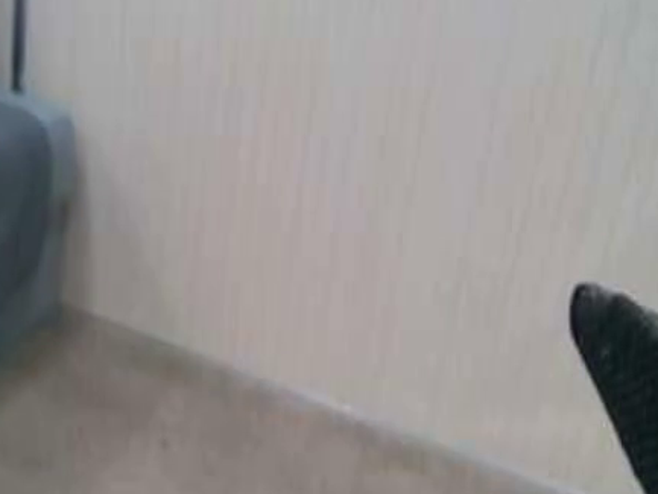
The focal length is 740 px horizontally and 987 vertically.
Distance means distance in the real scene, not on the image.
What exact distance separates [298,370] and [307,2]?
0.450 metres

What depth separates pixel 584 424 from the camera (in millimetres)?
1175

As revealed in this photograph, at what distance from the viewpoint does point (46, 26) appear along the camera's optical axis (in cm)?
123.1

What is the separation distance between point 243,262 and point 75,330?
31.7 centimetres

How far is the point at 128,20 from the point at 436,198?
535 millimetres

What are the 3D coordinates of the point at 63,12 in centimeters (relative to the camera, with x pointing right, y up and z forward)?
(-45.3, 30.1, 121.7)

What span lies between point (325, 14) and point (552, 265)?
1.385ft

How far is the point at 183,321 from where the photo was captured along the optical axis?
4.243 feet

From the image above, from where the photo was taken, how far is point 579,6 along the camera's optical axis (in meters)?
1.049

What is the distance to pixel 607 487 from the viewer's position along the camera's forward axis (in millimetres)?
1189

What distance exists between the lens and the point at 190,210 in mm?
1243

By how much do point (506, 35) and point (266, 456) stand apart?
0.553 metres

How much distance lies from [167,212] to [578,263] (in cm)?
63.5

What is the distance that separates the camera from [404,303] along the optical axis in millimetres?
1195

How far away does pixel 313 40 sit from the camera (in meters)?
1.133

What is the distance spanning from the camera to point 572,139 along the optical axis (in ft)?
3.570

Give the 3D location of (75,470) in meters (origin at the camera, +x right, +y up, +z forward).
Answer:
(-0.343, -0.227, 0.952)

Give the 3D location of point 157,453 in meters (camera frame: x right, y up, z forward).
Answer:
(-0.246, -0.222, 1.026)
